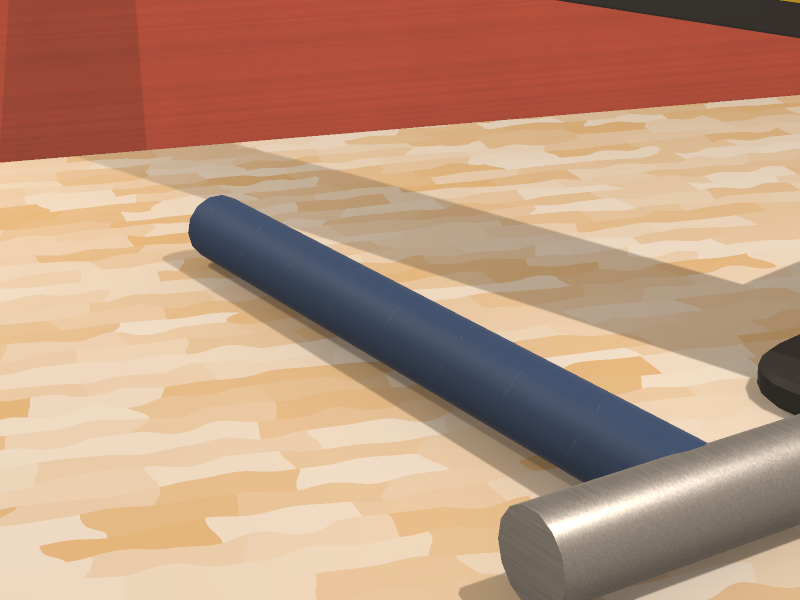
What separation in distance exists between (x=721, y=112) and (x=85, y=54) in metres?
0.318

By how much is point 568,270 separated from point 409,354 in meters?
0.132

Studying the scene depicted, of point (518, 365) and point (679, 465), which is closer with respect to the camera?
point (679, 465)

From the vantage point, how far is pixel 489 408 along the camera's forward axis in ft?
1.586

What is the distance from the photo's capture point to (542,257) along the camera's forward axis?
25.47 inches

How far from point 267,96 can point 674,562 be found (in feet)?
1.683

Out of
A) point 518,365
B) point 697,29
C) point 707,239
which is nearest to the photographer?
point 518,365

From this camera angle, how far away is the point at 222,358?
1.831 ft

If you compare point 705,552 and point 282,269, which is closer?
point 705,552

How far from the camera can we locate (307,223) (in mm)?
694

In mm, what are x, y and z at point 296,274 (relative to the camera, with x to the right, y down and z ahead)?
(-35, -9, 576)

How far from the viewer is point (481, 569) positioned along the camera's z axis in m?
0.423

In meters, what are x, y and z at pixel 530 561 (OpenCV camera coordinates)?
(0.031, 0.062, 0.400)

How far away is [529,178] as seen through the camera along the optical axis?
0.748m

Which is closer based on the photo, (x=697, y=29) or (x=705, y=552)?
(x=705, y=552)

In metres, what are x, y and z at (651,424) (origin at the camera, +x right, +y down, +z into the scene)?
(0.065, 0.032, 0.441)

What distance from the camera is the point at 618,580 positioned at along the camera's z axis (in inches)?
15.73

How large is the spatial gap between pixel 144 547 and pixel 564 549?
0.114 metres

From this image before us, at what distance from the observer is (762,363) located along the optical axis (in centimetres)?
51.9

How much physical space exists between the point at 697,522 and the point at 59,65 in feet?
1.724

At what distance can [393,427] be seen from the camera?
0.504 meters

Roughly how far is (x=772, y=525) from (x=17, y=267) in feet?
1.103

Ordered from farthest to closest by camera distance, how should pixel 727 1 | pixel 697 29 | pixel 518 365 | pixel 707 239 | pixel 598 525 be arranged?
pixel 697 29, pixel 707 239, pixel 727 1, pixel 518 365, pixel 598 525
